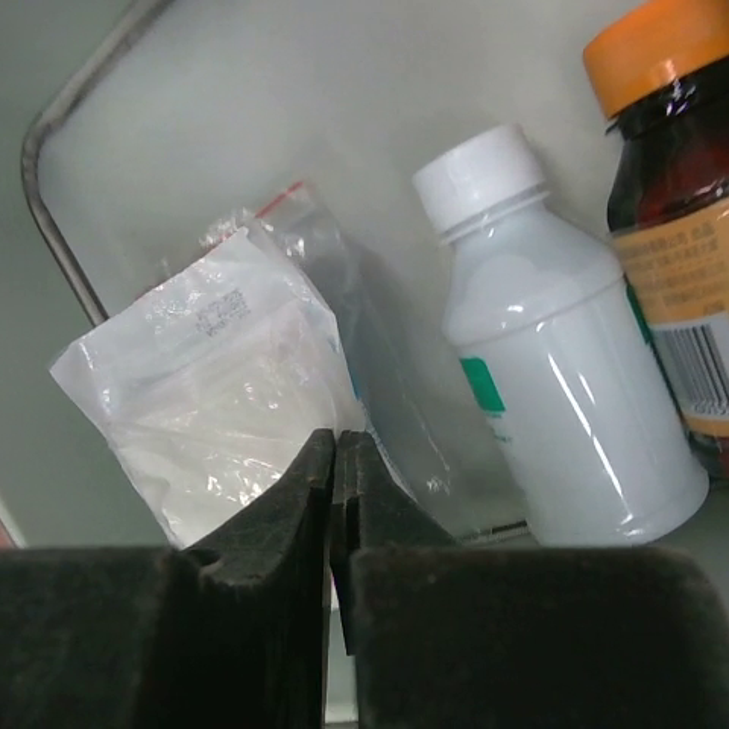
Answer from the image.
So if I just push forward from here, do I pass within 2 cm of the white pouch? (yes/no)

no

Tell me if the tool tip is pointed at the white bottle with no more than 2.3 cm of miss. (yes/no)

no

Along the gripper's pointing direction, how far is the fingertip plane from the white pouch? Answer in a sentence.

Along the gripper's pointing direction, the white pouch lies ahead of the fingertips by 2.0 cm.

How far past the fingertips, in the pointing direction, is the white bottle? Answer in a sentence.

Measured along the approach axis, the fingertips are short of the white bottle by 0.8 cm.

